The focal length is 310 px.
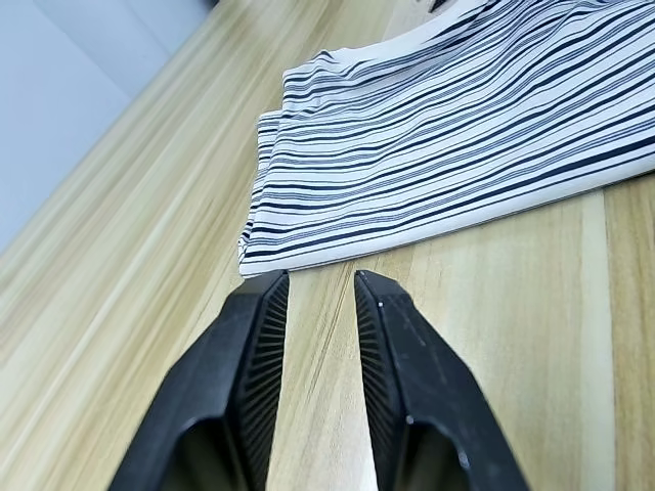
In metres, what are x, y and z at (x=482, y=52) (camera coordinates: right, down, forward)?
(0.121, -0.167, 0.247)

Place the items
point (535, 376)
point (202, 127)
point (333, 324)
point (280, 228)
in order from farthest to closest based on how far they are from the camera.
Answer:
point (202, 127)
point (280, 228)
point (333, 324)
point (535, 376)

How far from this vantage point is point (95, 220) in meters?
0.43

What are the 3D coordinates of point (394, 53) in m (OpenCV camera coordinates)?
(0.063, -0.204, 0.305)

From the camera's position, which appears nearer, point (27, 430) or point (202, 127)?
point (27, 430)

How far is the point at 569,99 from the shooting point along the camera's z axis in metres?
0.18

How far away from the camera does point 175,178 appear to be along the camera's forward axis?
391 mm

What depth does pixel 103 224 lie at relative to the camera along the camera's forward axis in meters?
0.42

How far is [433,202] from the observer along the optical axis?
0.632 feet

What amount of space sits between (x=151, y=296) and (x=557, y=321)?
11.64 inches

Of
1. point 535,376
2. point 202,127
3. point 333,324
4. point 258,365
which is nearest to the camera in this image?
point 258,365

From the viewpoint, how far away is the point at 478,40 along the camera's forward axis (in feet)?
0.84

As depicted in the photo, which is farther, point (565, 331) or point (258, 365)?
point (565, 331)

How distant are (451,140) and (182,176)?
318mm

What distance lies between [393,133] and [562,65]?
113mm

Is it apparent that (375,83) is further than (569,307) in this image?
Yes

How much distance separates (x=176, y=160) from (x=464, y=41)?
1.192 feet

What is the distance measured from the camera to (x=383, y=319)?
67mm

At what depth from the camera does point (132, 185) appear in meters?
0.45

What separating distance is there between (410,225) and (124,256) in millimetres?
313

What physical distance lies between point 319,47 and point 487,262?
1.243 ft

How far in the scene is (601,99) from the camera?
6.78 inches

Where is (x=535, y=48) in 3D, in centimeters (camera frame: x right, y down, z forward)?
(14.4, -15.0, 21.7)
